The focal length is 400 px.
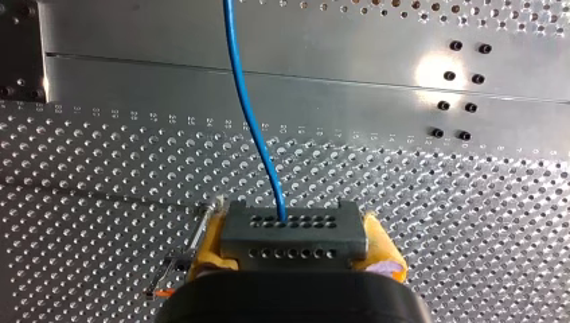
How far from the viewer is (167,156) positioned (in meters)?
0.448

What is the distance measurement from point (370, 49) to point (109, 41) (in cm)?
26.4

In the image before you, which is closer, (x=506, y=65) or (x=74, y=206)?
(x=506, y=65)

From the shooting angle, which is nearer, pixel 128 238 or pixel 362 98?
pixel 362 98

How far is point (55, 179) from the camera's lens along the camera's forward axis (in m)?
0.455

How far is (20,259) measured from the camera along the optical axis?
48.5 cm

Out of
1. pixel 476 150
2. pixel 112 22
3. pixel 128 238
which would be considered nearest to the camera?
pixel 112 22

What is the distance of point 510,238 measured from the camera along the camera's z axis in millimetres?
484

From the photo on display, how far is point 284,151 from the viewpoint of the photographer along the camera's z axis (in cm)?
44.9

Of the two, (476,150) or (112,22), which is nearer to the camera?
(112,22)

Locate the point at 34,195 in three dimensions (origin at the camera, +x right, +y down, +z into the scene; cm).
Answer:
(-28.6, 2.6, 46.1)

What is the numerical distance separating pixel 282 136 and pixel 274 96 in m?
0.045

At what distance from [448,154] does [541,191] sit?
0.397 ft

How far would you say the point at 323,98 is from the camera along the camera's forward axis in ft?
1.409

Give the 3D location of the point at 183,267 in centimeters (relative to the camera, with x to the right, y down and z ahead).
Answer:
(-9.0, 8.2, 35.3)

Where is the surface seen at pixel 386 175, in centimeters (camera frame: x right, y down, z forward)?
(11.3, 0.3, 45.9)

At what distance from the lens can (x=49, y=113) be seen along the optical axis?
1.418 feet

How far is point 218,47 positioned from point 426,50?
213 millimetres

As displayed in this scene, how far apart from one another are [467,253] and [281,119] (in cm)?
27.6

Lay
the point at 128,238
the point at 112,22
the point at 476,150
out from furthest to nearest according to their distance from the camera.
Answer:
the point at 128,238
the point at 476,150
the point at 112,22

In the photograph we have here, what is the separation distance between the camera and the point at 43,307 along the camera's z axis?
50.8cm

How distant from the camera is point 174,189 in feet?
1.507
